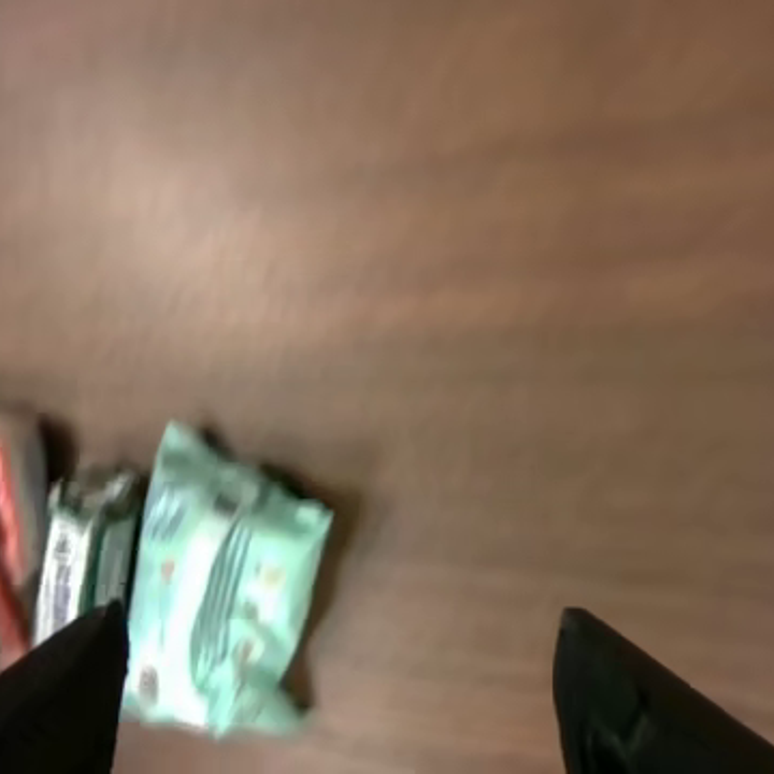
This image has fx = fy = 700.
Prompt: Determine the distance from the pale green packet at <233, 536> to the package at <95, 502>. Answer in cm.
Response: 7.6 cm

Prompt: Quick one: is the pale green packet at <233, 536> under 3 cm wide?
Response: no

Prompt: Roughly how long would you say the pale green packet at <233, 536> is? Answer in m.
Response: 0.099 m

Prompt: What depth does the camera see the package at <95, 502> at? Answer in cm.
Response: 28.4 cm

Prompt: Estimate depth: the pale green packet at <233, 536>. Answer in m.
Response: 0.241 m

